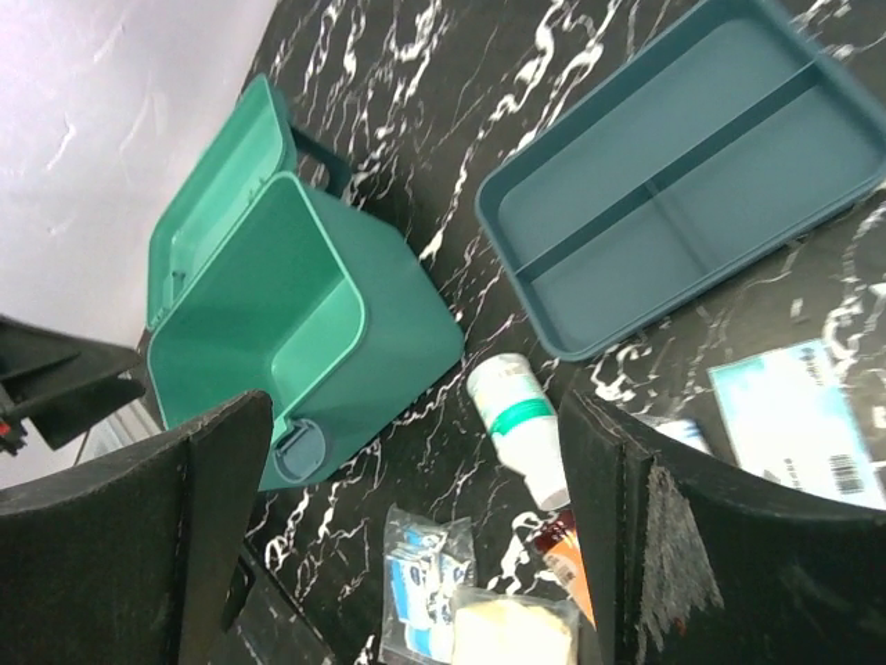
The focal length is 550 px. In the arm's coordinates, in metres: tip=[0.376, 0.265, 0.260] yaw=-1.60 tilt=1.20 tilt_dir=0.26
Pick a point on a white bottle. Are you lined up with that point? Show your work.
White bottle: pixel (518, 414)
Spot straight below the gripper: (648, 433)
Gap right in the image ≈ -0.063 m
Gap up in the image ≈ 0.011 m
Image right, in the arm's axes = (cos(yaw), sin(yaw)) = (cos(-1.60), sin(-1.60)) = (-0.029, -1.000)
Image up, in the arm's axes = (-sin(yaw), cos(yaw)) = (1.000, -0.029)
Move = gap right × image right + gap up × image up = -0.063 × (-0.029, -1.000) + 0.011 × (1.000, -0.029) = (0.013, 0.063) m
Goal = tip + move = (0.376, 0.265) + (0.013, 0.063) = (0.389, 0.328) m
Length of the move = √(0.013² + 0.063²) = 0.064 m
Lined up (within 0.02 m)? 0.064 ≥ 0.02, so no
